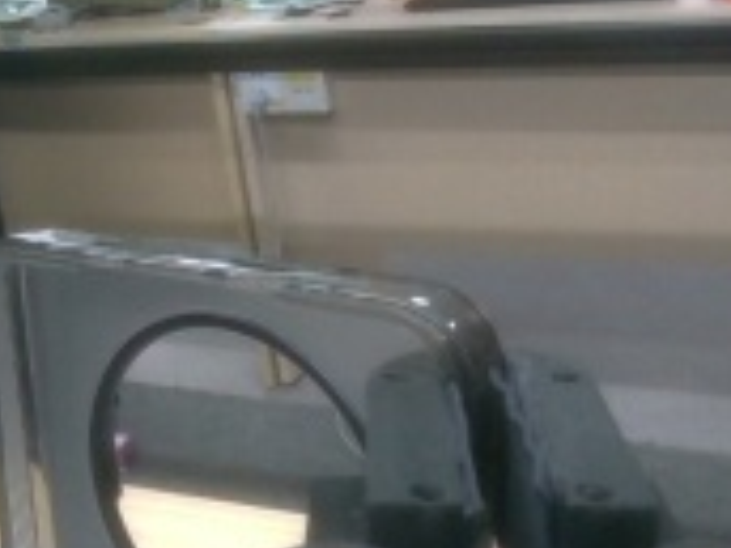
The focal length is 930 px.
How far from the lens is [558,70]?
1.523 meters

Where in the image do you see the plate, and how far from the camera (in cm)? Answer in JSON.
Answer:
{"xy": [61, 490], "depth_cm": 17.4}

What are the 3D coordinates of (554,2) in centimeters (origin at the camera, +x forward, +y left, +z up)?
(164.5, -33.0, 46.9)

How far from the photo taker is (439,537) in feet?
0.250

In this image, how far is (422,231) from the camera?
5.716 feet

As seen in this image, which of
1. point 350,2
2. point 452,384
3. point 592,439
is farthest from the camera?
point 350,2

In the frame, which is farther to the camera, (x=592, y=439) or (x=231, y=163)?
(x=231, y=163)

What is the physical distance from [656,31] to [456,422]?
3.315ft

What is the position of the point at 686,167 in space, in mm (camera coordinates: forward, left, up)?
(1519, -525, 172)

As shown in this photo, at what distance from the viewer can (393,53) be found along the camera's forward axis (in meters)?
1.159

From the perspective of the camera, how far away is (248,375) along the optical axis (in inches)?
80.53

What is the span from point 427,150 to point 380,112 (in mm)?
106

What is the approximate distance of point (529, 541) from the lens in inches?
3.25

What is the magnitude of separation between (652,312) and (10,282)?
2120 mm

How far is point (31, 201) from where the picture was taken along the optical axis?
2.028 metres

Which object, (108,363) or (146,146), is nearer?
(108,363)

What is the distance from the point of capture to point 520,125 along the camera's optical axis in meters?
1.585

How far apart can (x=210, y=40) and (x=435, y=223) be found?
2.088 feet
